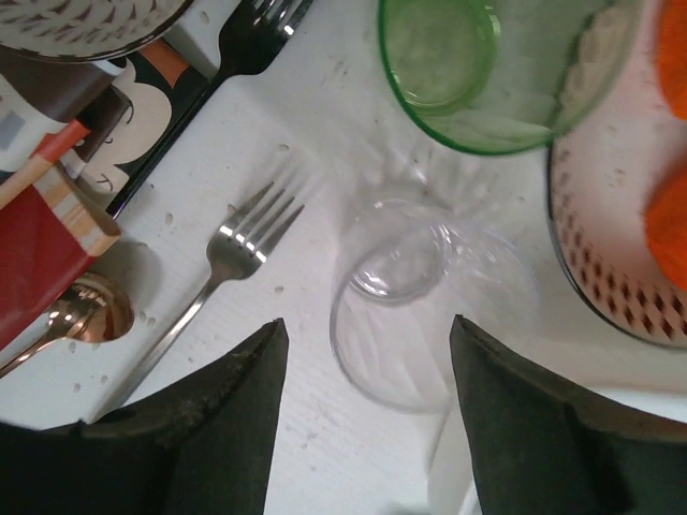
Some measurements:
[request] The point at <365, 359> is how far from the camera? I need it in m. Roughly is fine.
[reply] The point at <365, 359> sits about 0.24 m away.
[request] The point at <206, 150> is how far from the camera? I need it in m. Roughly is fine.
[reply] Roughly 0.19 m.
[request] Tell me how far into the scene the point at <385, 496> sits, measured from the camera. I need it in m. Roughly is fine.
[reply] 0.28 m from the camera.
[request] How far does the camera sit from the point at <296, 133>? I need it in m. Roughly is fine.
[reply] It's roughly 0.19 m from the lens.
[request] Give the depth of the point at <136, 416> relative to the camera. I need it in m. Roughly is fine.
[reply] The depth is 0.07 m.
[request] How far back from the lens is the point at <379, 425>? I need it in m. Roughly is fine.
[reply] Looks like 0.25 m.
